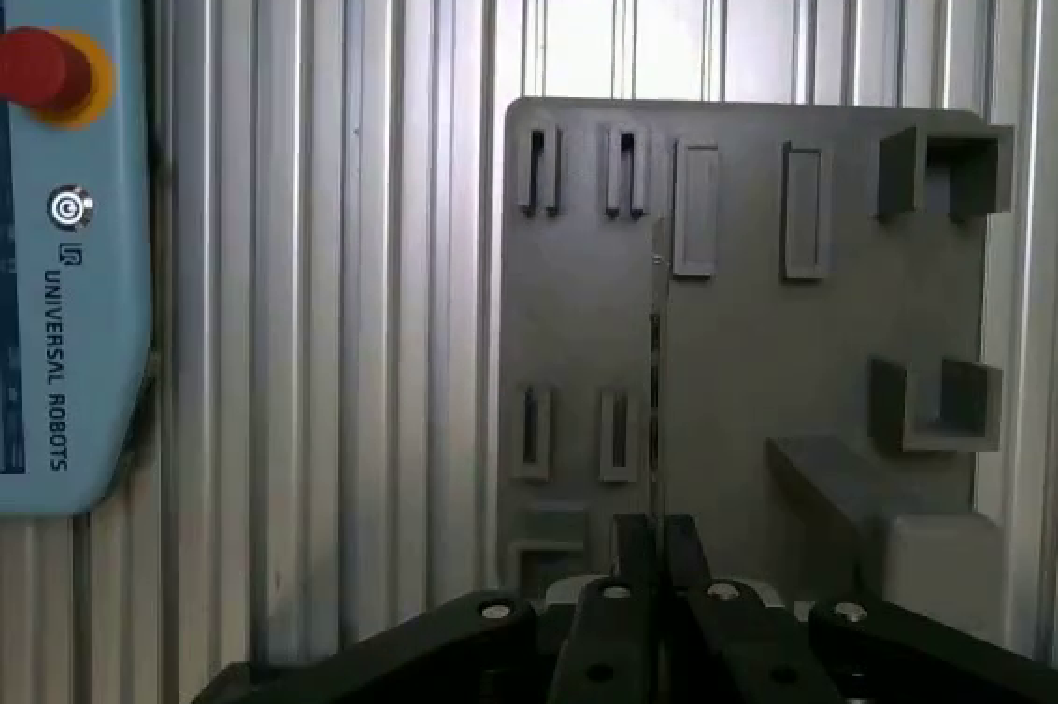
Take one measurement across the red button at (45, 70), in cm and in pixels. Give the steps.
Actual size ≈ 2.8 cm
Endpoints: (45, 30), (45, 109)
Size in the image = 109 − 30 = 79 px
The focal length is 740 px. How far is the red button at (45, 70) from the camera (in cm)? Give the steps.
Distance from the camera = focal length × actual size / size in the image = 740 × 2.8 / 79 = 26.2 cm
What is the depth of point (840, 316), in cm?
31.8
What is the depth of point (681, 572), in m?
0.120
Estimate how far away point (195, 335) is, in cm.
32.3
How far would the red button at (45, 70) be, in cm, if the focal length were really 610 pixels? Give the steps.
Distance from the camera = focal length × actual size / size in the image = 610 × 2.8 / 79 = 21.6 cm
